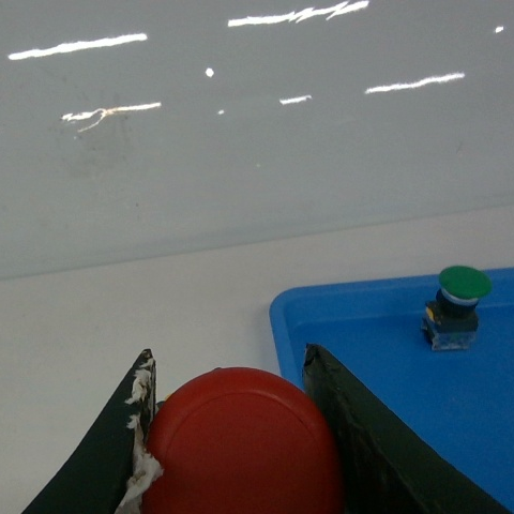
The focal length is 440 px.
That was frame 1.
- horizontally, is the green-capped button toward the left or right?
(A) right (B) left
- (A)
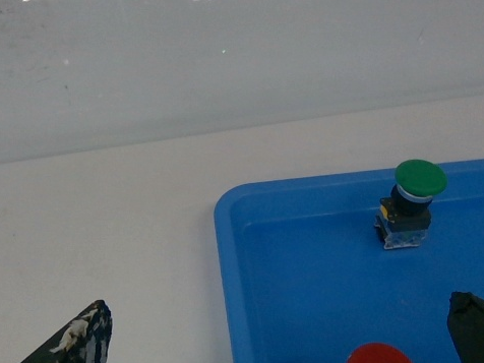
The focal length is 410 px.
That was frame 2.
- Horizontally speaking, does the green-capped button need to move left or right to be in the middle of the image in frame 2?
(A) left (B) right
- (A)
